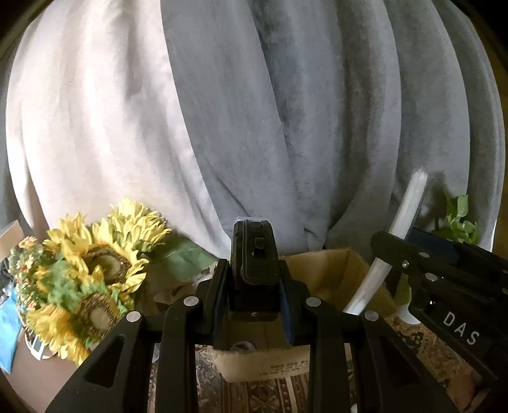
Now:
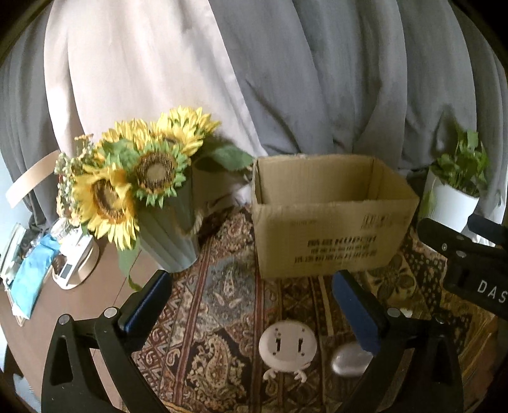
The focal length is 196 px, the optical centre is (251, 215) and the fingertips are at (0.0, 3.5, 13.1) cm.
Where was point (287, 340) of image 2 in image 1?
out of view
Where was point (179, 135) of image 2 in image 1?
[123, 252]
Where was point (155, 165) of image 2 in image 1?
[97, 310]
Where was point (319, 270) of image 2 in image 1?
[286, 375]
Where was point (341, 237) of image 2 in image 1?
[307, 359]
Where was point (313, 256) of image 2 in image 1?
[278, 371]
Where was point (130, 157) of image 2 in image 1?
[71, 297]
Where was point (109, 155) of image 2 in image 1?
[50, 290]
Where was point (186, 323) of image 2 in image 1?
out of view
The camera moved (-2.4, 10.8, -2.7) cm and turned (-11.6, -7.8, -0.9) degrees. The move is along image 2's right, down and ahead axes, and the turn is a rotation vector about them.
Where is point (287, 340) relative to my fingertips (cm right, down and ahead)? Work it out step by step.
In image 1: out of view, so can't triangulate
Estimated depth ≈ 19.2 cm
Right of the camera ≈ 4.2 cm
Down from the camera ≈ 14.6 cm
Offset = (right, down, depth) − fingertips = (4.2, 14.6, 19.2) − (0.0, 3.5, 13.1) = (4.2, 11.1, 6.1) cm
Between the fingers? no
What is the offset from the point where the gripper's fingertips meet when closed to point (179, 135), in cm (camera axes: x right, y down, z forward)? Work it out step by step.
In image 1: (123, 252)
Lens distortion: too large to triangulate
Estimated depth ≈ 23.2 cm
Right of the camera ≈ -9.6 cm
Down from the camera ≈ -10.7 cm
Offset = (right, down, depth) − fingertips = (-9.6, -10.7, 23.2) − (0.0, 3.5, 13.1) = (-9.6, -14.2, 10.1) cm
Between the fingers? no
